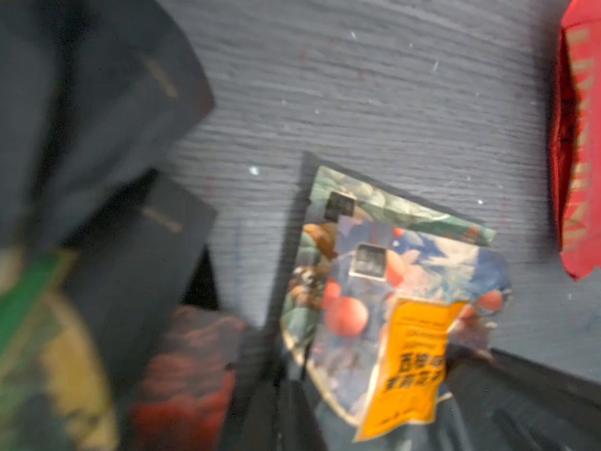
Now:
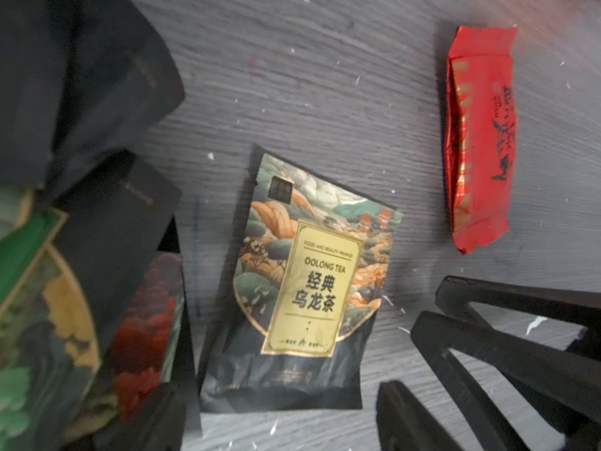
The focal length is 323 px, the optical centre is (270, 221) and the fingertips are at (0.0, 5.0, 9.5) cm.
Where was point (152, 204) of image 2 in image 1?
[180, 231]
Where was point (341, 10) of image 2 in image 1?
out of view
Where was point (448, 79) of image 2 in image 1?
[558, 55]
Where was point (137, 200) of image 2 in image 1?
[161, 228]
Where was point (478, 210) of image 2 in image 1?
[597, 223]
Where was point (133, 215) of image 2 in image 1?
[155, 247]
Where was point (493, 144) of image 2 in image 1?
out of view
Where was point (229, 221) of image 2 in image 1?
[276, 246]
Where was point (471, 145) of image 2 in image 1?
[590, 139]
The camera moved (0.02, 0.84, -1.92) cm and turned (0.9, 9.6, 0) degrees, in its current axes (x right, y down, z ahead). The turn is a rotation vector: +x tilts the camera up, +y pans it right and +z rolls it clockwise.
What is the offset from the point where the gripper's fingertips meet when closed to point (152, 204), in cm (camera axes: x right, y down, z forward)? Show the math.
In image 1: (180, 231)
Lens distortion: small
Without the rotation = (180, 231) rotated by (-0.9, -9.6, 0) degrees = (118, 237)
Shift in x = 118 - 152 = -34 px
Pixels from centre = 118 - 270 = -152 px
Depth = (focal length * move right - pixels from centre * move ahead) / shift = (323 * 0.02 - (-152) * (-1.92)) / (-34) = (6.46 - 291.84) / (-34) = -285.38 / (-34) = 8.4 cm
Right of the camera = (x - centre x) * depth / focal length = (152 - 270) * 8.4 / 323 = -3.1 cm
Down from the camera = (y - centre y) * depth / focal length = (204 - 221) * 8.4 / 323 = -0.4 cm
Offset = (right, down, depth) - fingertips = (-3.1, -0.4, 8.4) - (0.0, 5.0, 9.5) = (-3.1, -5.4, -1.1) cm
If I closed now, would that point be between the fingertips? no
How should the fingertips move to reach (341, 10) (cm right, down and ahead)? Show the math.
In image 1: out of view, so can't triangulate
Estimated depth ~ 13.1 cm
Right of the camera ~ 2.9 cm
Down from the camera ~ -8.0 cm
Offset = (right, down, depth) - fingertips = (2.9, -8.0, 13.1) - (0.0, 5.0, 9.5) = (2.9, -13.0, 3.6) cm
If I closed now, would that point be between the fingertips? no
